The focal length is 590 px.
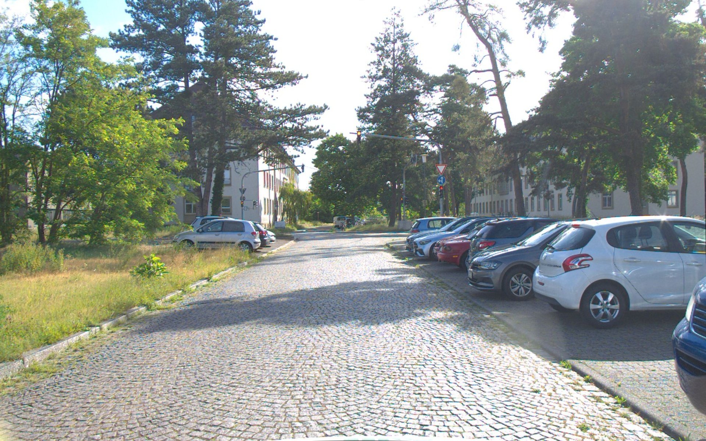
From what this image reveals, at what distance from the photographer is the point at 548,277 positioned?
8.94 meters

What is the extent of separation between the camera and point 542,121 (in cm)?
2684

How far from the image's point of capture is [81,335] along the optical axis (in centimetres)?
812

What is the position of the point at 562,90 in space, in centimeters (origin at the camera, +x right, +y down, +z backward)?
(971, -575, -2838)

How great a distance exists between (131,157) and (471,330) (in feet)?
65.1

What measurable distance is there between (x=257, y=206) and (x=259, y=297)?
63.5 m

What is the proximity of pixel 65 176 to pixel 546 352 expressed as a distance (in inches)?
926

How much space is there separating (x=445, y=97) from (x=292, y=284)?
178 feet

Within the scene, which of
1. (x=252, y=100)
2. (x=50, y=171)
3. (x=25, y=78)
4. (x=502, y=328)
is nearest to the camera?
(x=502, y=328)

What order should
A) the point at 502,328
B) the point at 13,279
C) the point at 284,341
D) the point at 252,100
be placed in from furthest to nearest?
the point at 252,100, the point at 13,279, the point at 502,328, the point at 284,341

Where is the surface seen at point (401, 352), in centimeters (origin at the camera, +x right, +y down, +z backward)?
(49, 148, -675)

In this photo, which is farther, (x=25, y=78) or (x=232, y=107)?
(x=232, y=107)

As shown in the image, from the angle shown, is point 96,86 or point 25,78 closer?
point 25,78

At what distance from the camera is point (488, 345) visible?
7289 mm

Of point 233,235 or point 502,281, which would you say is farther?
point 233,235

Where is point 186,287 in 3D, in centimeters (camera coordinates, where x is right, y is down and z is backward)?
(-387, 152, -1339)

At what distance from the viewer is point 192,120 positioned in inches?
1827

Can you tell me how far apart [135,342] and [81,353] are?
637 mm

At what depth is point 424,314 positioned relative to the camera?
373 inches

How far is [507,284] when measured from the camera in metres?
11.1

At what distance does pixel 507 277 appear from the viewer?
1117 centimetres

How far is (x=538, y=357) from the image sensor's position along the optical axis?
272 inches

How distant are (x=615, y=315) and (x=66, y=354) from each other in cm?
726
